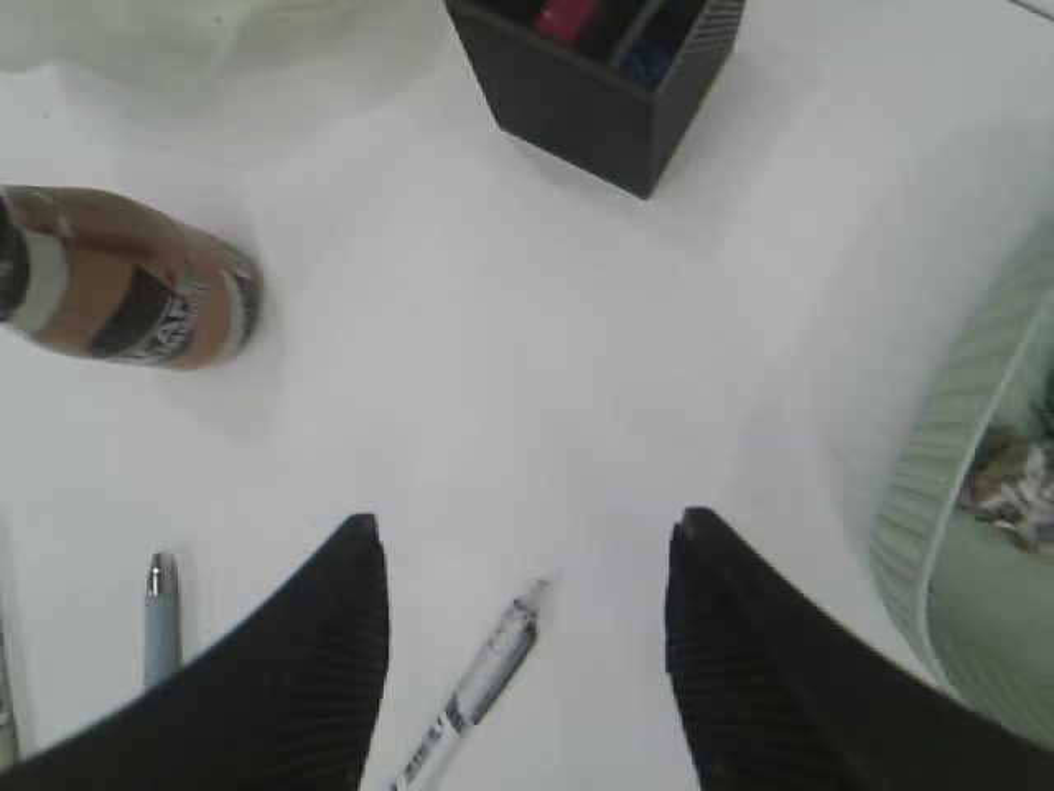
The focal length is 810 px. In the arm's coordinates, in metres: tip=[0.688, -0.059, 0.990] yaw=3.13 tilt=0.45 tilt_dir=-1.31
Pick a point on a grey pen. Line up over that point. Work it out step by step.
Grey pen: at (480, 683)
Where the gripper would land: (579, 432)
Offset right in the picture ~ -0.039 m
Offset up in the picture ~ -0.096 m
Picture right, in the arm's axes = (cos(yaw), sin(yaw)) = (cos(3.13), sin(3.13)) = (-1.000, 0.012)
Picture up, in the arm's axes = (-sin(yaw), cos(yaw)) = (-0.012, -1.000)
Move = offset right * picture right + offset up * picture up = -0.039 * (-1.000, 0.012) + (-0.096) * (-0.012, -1.000) = (0.040, 0.096) m
Goal = tip + move = (0.688, -0.059) + (0.040, 0.096) = (0.728, 0.037) m
Length of the move = sqrt(0.040**2 + 0.096**2) = 0.104 m
Already lined up (within 0.02 m)? 0.104 >= 0.02, so no
